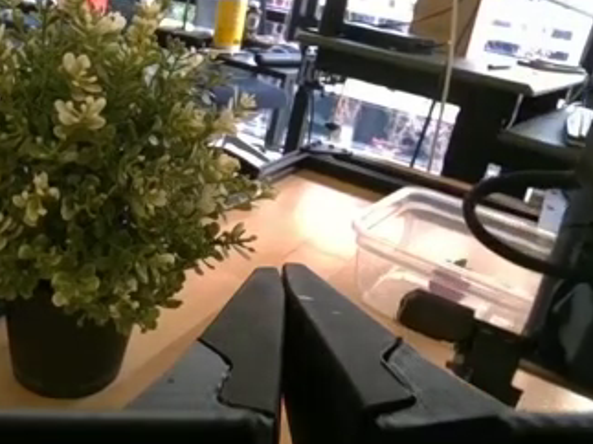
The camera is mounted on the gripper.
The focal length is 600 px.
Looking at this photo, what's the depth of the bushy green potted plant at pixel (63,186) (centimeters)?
Approximately 23.7 cm.

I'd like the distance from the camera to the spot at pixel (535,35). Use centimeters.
I'd estimate 239.1 cm.

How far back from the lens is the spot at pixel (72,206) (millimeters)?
237 mm from the camera.

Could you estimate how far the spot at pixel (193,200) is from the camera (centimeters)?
27.0 cm, roughly.

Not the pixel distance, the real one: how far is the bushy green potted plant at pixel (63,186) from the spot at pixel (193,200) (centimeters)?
They're about 5.9 cm apart.

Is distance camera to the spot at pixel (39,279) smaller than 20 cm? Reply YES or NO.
NO

